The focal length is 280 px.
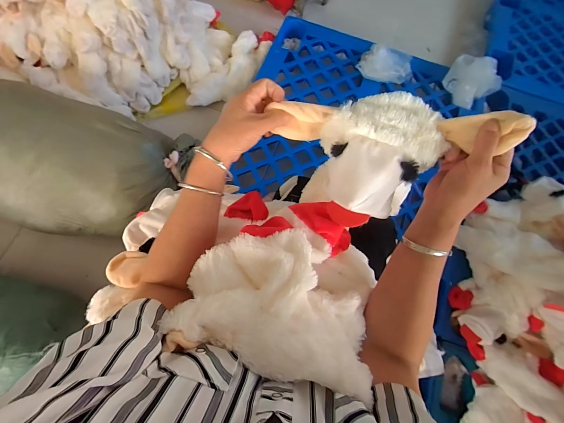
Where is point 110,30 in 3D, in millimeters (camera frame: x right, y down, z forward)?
(-662, -695, 1066)

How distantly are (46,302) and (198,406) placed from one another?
70.1 cm

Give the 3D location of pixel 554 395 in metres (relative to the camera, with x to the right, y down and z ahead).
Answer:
(0.710, 0.481, 0.722)

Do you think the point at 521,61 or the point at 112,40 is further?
the point at 521,61

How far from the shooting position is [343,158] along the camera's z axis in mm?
367

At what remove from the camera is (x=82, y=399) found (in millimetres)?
203

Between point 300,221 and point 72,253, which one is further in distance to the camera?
point 72,253

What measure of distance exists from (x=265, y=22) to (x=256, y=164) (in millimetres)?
1096

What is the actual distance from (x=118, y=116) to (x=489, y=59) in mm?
1570

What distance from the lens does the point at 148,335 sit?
0.28 m

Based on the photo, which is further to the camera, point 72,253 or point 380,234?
point 72,253

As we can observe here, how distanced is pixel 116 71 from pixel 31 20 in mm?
311

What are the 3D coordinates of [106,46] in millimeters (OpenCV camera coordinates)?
(-706, -664, 1111)

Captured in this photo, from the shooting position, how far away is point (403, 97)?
362mm

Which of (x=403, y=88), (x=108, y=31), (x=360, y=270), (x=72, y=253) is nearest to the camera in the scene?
(x=360, y=270)

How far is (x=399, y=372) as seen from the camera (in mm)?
354

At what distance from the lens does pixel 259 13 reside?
1646 mm

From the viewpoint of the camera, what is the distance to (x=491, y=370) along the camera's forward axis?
836mm

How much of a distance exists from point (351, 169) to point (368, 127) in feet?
0.18

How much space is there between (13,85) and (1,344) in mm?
756

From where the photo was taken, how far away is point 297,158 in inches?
43.28

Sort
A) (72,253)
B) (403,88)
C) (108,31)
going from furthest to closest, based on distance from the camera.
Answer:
(403,88)
(72,253)
(108,31)

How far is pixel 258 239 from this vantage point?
13.95 inches
